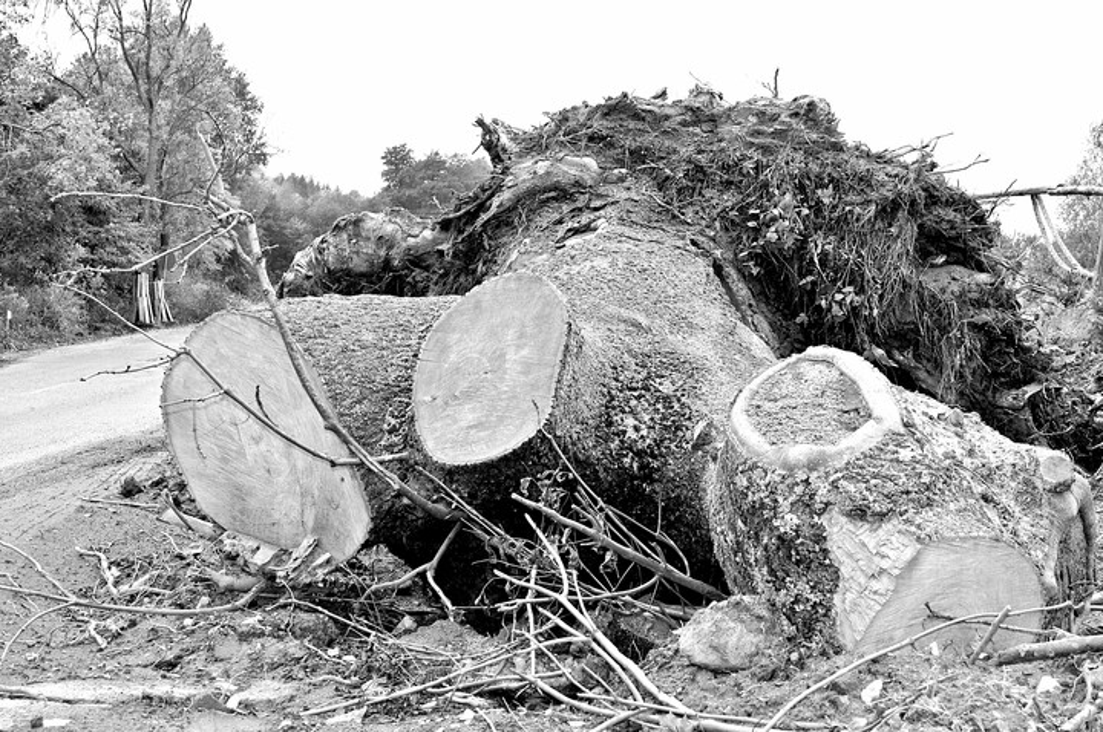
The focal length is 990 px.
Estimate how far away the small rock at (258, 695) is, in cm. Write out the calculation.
Endpoints: (225, 706), (300, 684)
True size: about 22.8 cm
Size in pixels = sqrt((300 - 225)^2 + (706 - 684)^2) = 78 px
Distance = focal length * true size / size in pixels = 990 * 22.8 / 78 = 289.4 cm
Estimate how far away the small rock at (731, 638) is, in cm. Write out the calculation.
Endpoints: (677, 634), (784, 633)
True size: about 27.9 cm
Size in pixels = sqrt((784 - 677)^2 + (634 - 633)^2) = 107 px
Distance = focal length * true size / size in pixels = 990 * 27.9 / 107 = 258.1 cm
